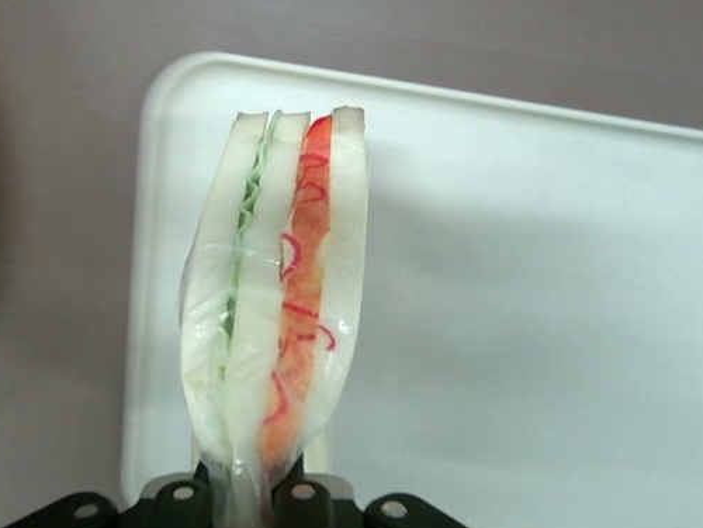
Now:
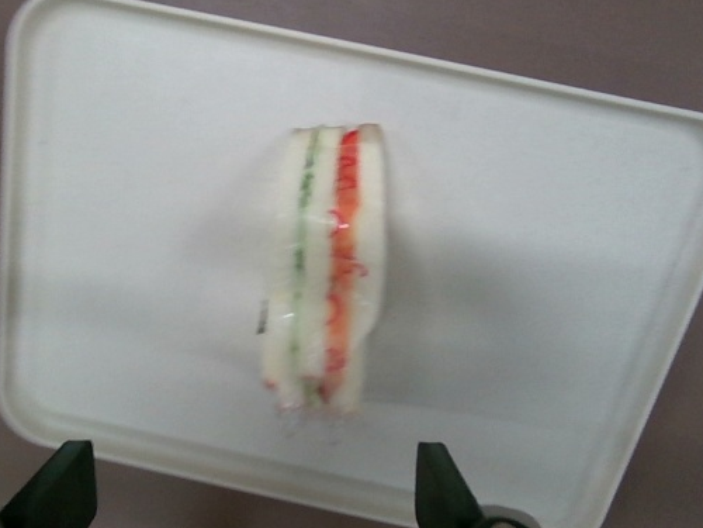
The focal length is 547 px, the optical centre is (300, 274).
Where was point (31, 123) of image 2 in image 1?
[170, 193]
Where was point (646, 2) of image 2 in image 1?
out of view
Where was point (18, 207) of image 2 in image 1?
[153, 281]
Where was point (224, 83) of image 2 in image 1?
[387, 149]
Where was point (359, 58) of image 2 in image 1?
[539, 120]
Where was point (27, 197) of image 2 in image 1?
[163, 271]
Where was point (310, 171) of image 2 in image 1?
moved
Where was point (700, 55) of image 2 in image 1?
out of view
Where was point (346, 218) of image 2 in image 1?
moved
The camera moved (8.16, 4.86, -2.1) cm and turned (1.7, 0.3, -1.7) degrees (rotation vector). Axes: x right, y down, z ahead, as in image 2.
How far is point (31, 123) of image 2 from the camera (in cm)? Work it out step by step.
Same point in image 1: (170, 193)
Lens distortion: small
With the camera's turn undone = (170, 193) rotated by (-1.7, -0.3, 1.7) degrees = (170, 206)
Parallax in x = 170 - 31 = 139 px
Pixels from centre = 170 - 300 = -130 px
Depth = (focal length * move right - pixels from centre * move ahead) / parallax = (547 * 8.16 - (-130) * (-2.1)) / 139 = (4463.52 - 273) / 139 = 4190.52 / 139 = 30.1 cm
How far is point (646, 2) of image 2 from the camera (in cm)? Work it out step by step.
Same point in image 1: out of view, so can't triangulate
Estimated depth: about 25.8 cm
